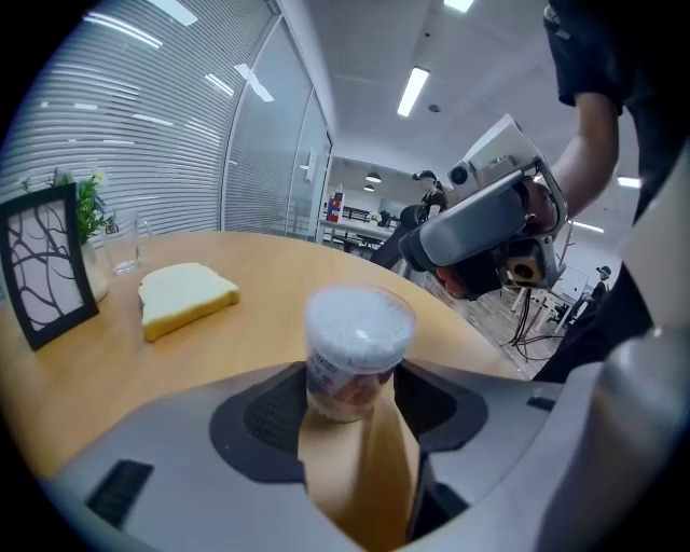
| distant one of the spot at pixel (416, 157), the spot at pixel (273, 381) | spot at pixel (416, 157) |
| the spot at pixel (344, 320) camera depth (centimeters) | 7 |
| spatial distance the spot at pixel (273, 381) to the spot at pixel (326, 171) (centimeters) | 390 |
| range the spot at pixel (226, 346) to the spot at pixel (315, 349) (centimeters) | 11 |
